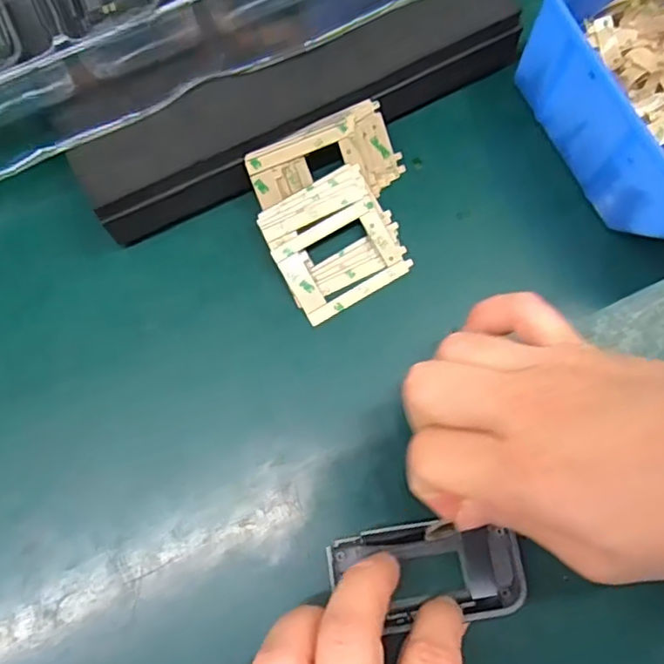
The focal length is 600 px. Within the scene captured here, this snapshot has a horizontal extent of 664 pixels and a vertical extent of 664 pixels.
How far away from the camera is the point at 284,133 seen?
270mm

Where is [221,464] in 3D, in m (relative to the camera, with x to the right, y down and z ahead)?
(-0.048, 0.057, 0.262)

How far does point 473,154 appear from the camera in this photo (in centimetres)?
30.1

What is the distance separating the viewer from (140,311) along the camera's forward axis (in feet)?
0.92

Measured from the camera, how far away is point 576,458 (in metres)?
0.18

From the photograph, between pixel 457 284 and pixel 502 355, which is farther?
pixel 457 284

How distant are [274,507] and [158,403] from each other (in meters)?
0.07

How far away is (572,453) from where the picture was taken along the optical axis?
0.18m

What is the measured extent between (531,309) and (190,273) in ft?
0.51

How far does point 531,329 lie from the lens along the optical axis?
222 mm

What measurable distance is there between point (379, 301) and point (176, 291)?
0.10m

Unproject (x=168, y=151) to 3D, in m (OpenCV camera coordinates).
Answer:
(-0.072, -0.080, 0.266)

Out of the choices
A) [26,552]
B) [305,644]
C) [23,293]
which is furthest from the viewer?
[23,293]

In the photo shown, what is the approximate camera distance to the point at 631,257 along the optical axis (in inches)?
11.30

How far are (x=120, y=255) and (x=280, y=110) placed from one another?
101 millimetres

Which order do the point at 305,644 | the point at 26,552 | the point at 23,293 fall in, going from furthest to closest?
the point at 23,293, the point at 26,552, the point at 305,644

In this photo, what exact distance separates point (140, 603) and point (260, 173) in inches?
7.45

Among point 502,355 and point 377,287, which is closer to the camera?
point 502,355

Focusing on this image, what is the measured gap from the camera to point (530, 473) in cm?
18.5

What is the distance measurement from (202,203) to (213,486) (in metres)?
0.13

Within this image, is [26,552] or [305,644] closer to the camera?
[305,644]

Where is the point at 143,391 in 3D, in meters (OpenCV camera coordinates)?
(-0.085, 0.027, 0.270)

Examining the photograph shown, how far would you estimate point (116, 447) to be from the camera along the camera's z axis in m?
0.26
